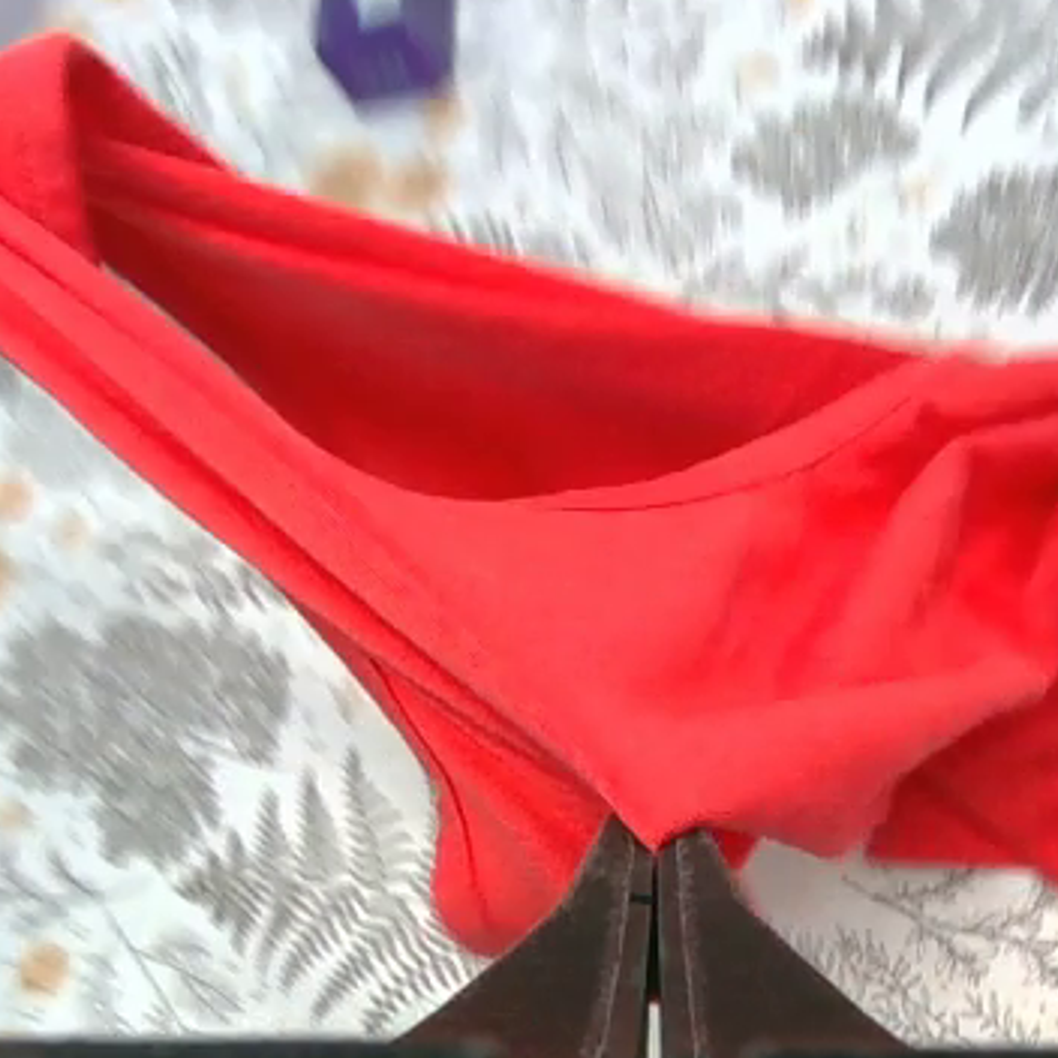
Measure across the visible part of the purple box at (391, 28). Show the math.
Real size ≈ 6.1 cm
Opposite edges: (317, 28), (455, 28)
Apparent size = 455 - 317 = 138 px
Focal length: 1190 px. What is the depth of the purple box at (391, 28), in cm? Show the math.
Distance = focal length · real size / apparent size = 1190 · 6.1 / 138 = 52.6 cm
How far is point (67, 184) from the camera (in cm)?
21.3
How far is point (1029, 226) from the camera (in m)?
0.437
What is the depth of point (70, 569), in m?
0.514
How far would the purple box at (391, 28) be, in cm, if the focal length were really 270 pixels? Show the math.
Distance = focal length · real size / apparent size = 270 · 6.1 / 138 = 11.9 cm
